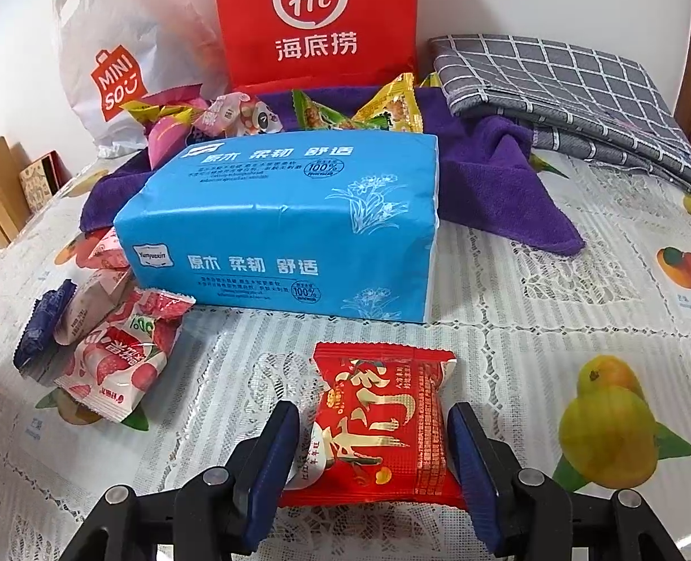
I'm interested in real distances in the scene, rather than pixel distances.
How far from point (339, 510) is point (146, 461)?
8.2 centimetres

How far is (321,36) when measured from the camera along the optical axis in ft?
1.064

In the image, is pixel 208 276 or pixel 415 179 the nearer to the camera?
pixel 415 179

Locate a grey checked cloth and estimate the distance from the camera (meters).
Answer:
[565,84], 0.321 meters

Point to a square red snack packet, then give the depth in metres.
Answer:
(378,383), 0.108 metres

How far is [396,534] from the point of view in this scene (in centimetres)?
8.8

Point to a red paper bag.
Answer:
(311,11)

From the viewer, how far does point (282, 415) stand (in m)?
0.104

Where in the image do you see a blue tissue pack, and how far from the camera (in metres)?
(282,231), 0.133 metres

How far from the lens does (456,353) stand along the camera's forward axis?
0.139 metres

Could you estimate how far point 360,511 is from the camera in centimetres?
9.4

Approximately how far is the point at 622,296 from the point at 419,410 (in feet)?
0.484

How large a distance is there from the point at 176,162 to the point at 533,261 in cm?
20.9

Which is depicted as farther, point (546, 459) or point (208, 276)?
point (208, 276)

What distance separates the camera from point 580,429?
104mm

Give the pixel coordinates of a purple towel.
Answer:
(486, 185)

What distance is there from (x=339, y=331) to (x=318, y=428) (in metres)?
0.059

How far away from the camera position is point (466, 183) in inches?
7.46

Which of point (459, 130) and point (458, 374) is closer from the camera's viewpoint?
point (458, 374)

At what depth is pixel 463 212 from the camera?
7.87 inches

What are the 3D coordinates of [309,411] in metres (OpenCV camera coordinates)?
(-0.014, 0.049, 0.126)

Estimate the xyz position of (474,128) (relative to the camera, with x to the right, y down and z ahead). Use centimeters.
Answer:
(11.2, -14.0, 27.7)
